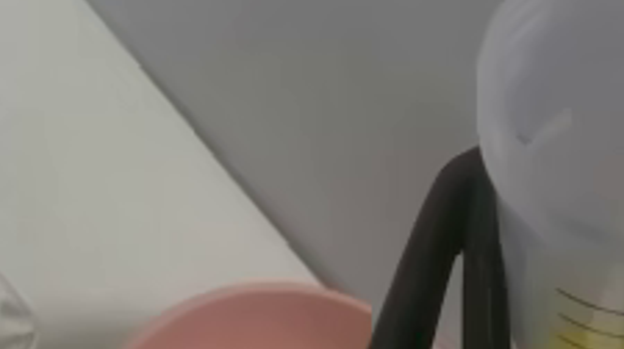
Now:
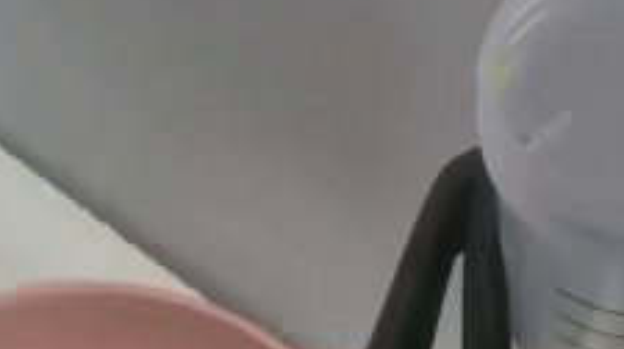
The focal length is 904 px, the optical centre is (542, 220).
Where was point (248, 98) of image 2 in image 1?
hidden
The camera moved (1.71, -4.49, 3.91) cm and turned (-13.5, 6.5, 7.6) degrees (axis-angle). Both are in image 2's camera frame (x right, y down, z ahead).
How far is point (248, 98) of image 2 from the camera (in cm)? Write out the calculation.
Match in image 1: hidden, so can't triangulate
Depth by eye ≈ 26.7 cm
